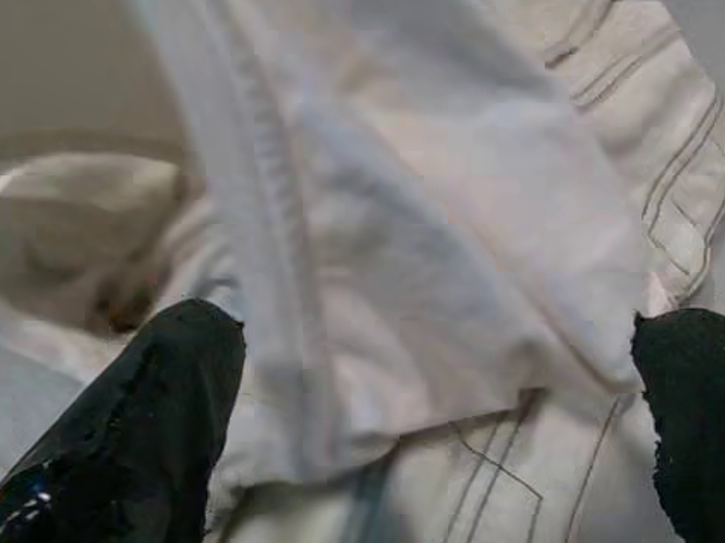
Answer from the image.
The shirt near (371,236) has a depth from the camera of 152 millimeters.
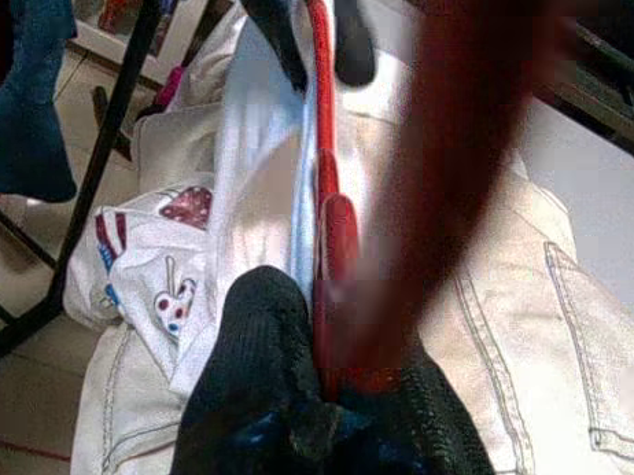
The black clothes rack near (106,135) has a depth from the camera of 724 millimeters.
